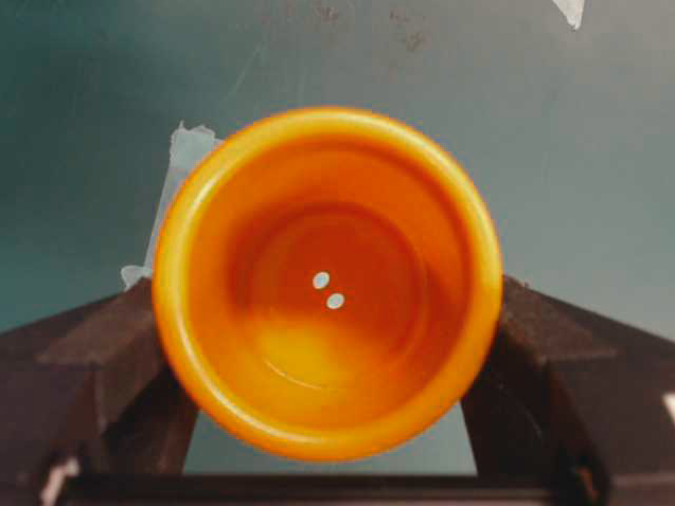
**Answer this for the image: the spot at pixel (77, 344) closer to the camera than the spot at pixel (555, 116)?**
yes

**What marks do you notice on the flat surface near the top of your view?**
There are a few faint reddish-brown smudges and some thin scratches on it.

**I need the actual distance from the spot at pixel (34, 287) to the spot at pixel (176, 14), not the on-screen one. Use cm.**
9.8 cm

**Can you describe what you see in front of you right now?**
I'm looking down into a round orange container with a yellowish rim, and two small pale oval pieces lie inside it. Dark gripper parts are on either side of it. Behind it is a grey-green surface with some pale torn patches and a few reddish-brown marks.

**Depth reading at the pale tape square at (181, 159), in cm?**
21.4 cm

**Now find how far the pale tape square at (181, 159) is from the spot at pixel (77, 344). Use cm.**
13.3 cm

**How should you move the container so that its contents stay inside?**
Keep it upright and move smoothly.

